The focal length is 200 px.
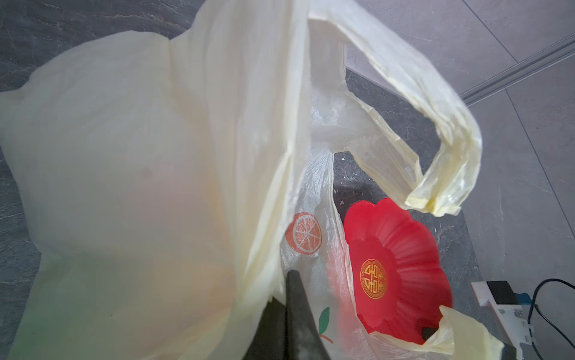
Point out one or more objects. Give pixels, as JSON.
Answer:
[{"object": "printed orange slice", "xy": [303, 233]}]

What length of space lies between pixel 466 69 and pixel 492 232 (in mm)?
468

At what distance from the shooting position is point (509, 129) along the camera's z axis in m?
0.607

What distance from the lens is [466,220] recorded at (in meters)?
0.670

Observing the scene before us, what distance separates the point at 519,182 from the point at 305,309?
0.839 metres

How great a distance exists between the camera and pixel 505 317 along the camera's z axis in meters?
0.281

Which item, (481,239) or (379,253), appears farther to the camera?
(481,239)

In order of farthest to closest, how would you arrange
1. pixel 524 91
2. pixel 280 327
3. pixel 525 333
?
pixel 524 91 → pixel 525 333 → pixel 280 327

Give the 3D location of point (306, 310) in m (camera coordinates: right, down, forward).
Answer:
(0.007, 0.044, 0.068)

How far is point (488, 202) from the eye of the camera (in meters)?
0.628

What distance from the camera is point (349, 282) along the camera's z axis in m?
0.323

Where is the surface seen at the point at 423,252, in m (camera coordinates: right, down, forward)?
(0.270, 0.149, 0.396)

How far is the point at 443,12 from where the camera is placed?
0.458 metres

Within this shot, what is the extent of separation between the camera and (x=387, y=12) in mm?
454

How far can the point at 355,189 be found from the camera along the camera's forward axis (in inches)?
16.69

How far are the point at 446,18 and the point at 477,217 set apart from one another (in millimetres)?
559

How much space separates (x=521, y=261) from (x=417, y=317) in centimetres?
45.5

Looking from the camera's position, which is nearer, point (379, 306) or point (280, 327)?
point (280, 327)
